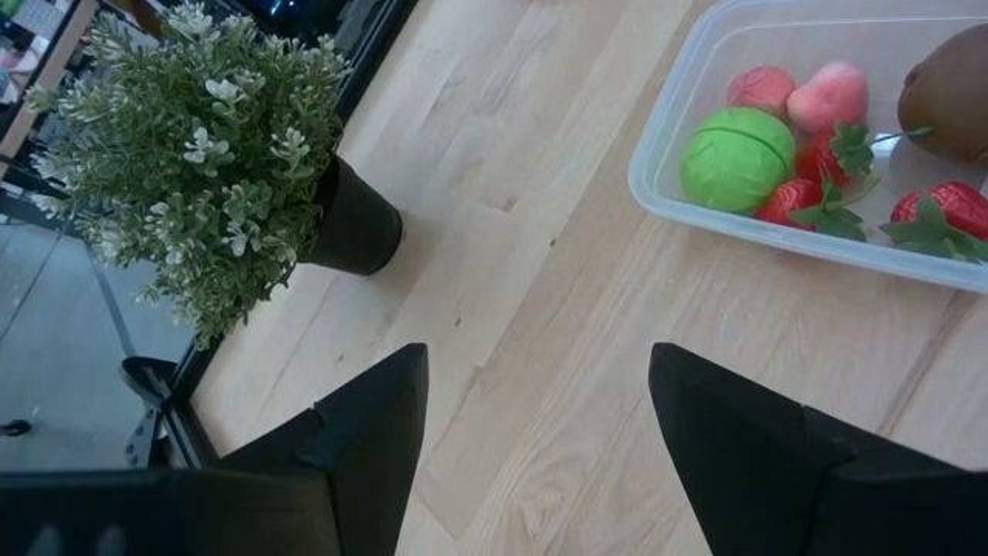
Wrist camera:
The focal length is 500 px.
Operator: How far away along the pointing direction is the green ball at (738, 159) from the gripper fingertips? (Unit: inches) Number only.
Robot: 5.4
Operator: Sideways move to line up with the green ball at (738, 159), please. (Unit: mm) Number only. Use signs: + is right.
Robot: 100
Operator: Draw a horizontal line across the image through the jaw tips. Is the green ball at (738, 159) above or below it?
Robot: above
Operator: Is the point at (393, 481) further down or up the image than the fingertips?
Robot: down
